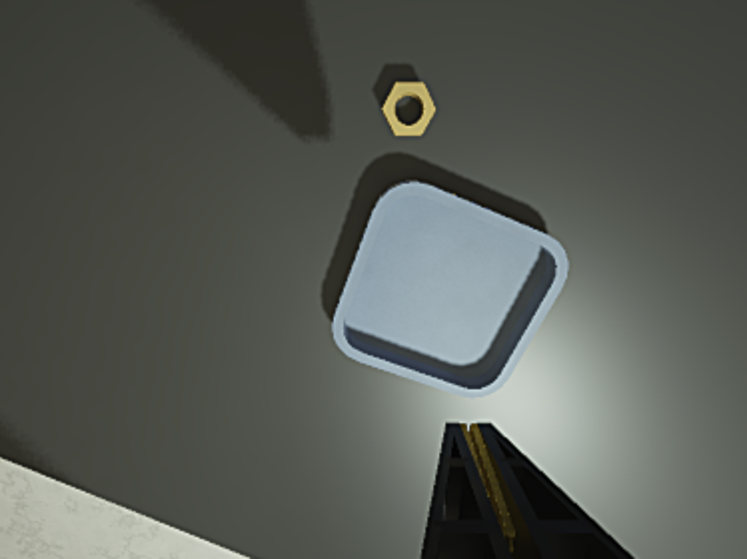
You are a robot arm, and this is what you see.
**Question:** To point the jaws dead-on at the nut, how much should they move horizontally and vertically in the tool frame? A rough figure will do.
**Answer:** Slide 0 centimeters to the left and 9 centimeters up.

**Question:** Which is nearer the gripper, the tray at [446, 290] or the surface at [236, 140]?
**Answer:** The answer is the tray.

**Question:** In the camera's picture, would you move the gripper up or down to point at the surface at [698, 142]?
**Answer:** The answer is up.

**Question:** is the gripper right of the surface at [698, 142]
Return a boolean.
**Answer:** False

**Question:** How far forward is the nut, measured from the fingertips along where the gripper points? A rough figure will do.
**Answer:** It's 10 centimeters.

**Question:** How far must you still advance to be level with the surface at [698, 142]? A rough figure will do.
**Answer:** The surface at [698, 142]: 11 centimeters.

